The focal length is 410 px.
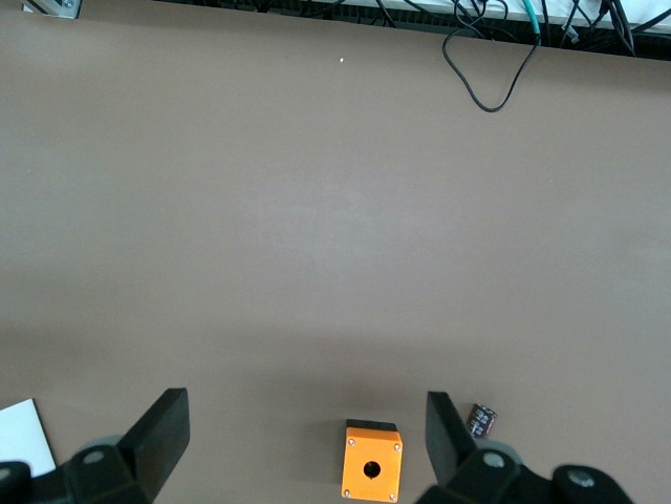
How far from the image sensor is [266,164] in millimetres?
591

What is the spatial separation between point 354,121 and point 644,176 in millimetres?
429

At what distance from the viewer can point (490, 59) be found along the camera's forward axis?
59.3cm

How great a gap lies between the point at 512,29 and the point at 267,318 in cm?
57.1

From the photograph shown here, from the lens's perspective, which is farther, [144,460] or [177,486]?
[177,486]

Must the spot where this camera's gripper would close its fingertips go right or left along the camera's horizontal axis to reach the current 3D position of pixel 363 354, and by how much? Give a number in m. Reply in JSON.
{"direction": "right", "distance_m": 0.047}

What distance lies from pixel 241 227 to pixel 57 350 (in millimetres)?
324

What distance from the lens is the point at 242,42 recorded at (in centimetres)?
59.8

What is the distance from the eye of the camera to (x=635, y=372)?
0.577 m

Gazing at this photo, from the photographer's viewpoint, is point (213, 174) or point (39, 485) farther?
point (213, 174)

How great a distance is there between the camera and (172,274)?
23.13 inches

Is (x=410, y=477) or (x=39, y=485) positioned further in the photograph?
(x=410, y=477)

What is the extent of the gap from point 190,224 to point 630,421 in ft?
2.277

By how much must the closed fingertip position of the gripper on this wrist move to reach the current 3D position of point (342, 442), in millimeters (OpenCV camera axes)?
(17, 210, 414)

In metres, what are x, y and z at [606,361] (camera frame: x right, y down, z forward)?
(0.386, 0.155, 0.578)

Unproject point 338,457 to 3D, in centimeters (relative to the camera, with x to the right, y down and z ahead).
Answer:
(0.0, 29.1, 57.8)

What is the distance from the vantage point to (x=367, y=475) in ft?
1.720

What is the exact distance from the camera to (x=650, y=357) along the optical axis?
577mm

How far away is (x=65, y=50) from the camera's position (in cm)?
59.9

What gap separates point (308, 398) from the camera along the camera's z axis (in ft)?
1.904

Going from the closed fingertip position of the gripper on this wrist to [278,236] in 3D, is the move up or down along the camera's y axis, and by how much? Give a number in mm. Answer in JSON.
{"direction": "up", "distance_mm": 84}

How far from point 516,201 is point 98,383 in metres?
0.662

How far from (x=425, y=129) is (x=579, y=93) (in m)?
0.233

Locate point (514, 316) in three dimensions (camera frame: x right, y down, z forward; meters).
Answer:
(0.253, 0.090, 0.581)

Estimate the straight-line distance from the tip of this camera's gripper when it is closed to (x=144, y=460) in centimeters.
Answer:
6.6
